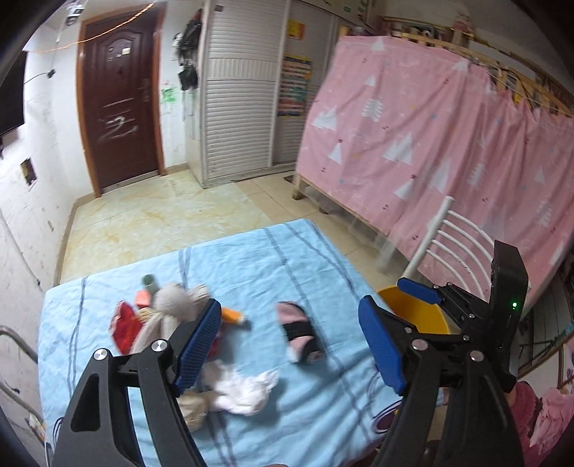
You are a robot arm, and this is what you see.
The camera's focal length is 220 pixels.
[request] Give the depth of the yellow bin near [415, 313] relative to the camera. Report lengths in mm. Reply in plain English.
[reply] Looks like 519 mm.
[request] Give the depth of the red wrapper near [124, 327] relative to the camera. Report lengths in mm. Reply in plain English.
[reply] Looks like 204 mm.
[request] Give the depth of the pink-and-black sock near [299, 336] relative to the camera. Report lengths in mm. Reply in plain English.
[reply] Looks like 235 mm.
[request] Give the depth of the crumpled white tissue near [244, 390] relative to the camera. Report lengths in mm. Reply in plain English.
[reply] Looks like 194 mm.
